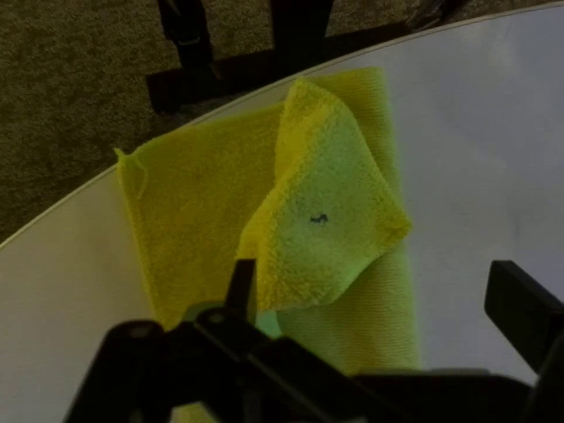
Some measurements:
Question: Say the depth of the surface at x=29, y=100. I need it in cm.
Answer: Approx. 103.1 cm.

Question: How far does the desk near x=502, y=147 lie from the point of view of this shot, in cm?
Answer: Approx. 24.4 cm.

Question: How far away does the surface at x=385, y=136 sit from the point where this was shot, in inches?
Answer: Approx. 9.6 in.

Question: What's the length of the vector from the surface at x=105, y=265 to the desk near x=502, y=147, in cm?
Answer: Approx. 24.1 cm.

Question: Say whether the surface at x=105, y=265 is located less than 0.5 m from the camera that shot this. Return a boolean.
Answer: True

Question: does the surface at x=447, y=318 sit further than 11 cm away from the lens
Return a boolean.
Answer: True

